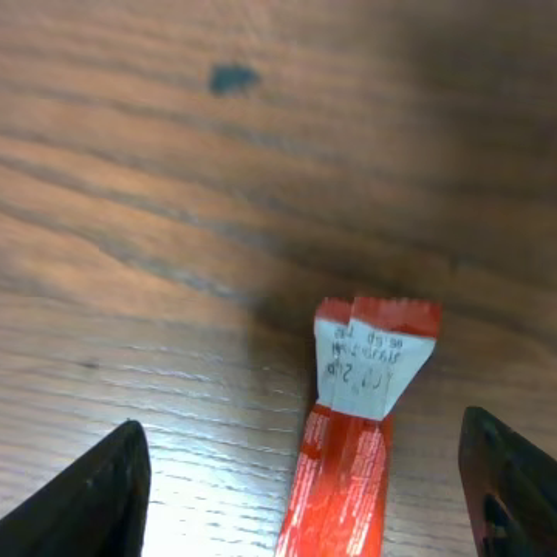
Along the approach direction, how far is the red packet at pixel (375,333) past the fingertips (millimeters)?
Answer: 42 mm.
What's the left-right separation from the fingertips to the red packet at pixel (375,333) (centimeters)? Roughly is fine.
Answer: 2 cm right.
